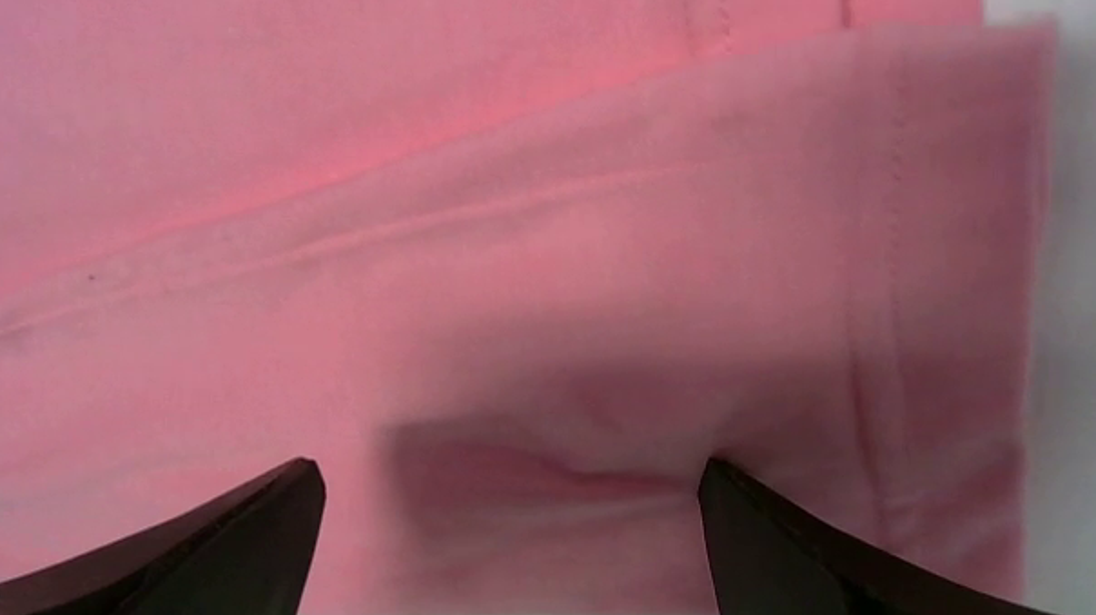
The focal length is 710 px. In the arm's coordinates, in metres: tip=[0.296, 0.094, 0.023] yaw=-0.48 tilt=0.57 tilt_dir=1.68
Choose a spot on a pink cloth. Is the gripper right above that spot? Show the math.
Pink cloth: pixel (752, 253)
Spot straight below the gripper: (534, 448)
Gap right in the picture ≈ 0.042 m
Gap up in the picture ≈ 0.048 m
Picture right, in the arm's axes = (cos(yaw), sin(yaw)) = (cos(-0.48), sin(-0.48)) = (0.887, -0.462)
Picture up, in the arm's axes = (-sin(yaw), cos(yaw)) = (0.462, 0.887)
Move = gap right × picture right + gap up × picture up = 0.042 × (0.887, -0.462) + 0.048 × (0.462, 0.887) = (0.059, 0.023) m
New position = tip + move = (0.296, 0.094) + (0.059, 0.023) = (0.355, 0.117) m
Length of the move = √(0.059² + 0.023²) = 0.063 m
Lined up (within 0.02 m)? 0.063 ≥ 0.02, so no
